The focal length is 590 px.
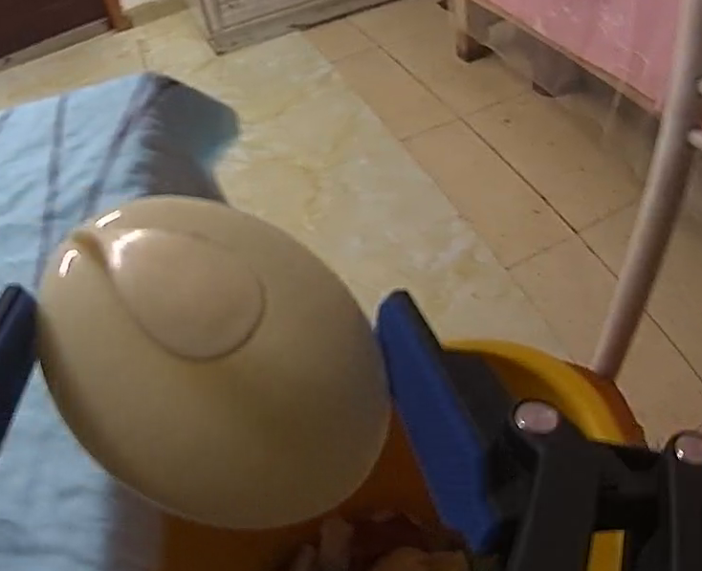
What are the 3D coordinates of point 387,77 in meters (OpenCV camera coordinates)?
(0.125, -0.614, 1.703)

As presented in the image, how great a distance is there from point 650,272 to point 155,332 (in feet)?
1.466

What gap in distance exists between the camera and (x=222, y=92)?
1791mm

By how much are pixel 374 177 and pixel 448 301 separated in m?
0.419

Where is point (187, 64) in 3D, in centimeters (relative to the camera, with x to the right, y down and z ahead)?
(-57.9, -79.7, 196.5)

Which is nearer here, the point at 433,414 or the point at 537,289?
the point at 433,414

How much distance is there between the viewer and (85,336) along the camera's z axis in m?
0.097

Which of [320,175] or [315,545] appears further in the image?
[320,175]

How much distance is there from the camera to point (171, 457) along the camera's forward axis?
0.313ft

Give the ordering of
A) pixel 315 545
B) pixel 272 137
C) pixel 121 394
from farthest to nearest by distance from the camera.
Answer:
pixel 272 137 → pixel 315 545 → pixel 121 394

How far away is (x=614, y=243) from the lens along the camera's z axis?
3.881 feet

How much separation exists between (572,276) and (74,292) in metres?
1.159

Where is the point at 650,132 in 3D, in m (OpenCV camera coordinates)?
(0.664, -0.282, 1.130)

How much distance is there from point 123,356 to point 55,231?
17.7 centimetres

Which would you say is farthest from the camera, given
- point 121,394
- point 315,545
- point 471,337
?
point 471,337

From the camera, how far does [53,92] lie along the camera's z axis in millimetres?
1981

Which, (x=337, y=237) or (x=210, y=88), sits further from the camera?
(x=210, y=88)

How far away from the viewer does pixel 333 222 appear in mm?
1335

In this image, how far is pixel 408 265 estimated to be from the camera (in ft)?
4.019

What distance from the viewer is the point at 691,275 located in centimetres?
109.0

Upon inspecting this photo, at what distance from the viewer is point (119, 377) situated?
0.310 ft

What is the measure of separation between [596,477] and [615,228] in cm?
126.4

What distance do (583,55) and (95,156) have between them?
1.209 metres
